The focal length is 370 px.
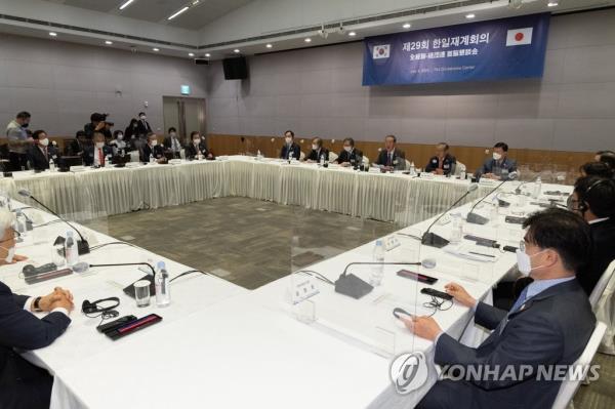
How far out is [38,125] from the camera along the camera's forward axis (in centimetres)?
855

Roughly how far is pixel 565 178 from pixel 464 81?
265 centimetres

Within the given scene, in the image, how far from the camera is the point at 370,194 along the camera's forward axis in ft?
17.9

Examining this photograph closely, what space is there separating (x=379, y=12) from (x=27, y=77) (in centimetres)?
772

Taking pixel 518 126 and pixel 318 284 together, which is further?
pixel 518 126

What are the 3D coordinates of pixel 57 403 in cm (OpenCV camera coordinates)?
(-82, 65, 123)

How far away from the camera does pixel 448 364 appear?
4.47 feet

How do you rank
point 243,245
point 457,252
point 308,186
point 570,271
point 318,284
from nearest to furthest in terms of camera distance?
point 570,271, point 318,284, point 457,252, point 243,245, point 308,186

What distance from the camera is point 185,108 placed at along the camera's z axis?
11.6 meters

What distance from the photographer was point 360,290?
6.02 ft

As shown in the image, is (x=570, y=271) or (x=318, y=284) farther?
(x=318, y=284)

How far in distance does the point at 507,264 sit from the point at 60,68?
33.5 feet

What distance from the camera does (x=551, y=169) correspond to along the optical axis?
5.55 meters

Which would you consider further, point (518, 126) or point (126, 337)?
point (518, 126)

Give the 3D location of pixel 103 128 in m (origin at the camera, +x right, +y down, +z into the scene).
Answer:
(-4.57, -1.69, 8.32)

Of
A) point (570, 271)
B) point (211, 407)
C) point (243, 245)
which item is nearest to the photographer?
point (211, 407)

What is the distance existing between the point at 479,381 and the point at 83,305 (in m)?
1.64

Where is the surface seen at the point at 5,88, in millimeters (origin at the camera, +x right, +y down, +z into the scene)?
(-6471, -2483, 7984)

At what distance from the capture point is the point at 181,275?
2051 millimetres

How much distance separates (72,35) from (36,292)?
8351 millimetres

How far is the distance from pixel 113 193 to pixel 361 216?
3.72 m

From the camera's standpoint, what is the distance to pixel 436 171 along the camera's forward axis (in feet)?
18.2

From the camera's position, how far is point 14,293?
178cm
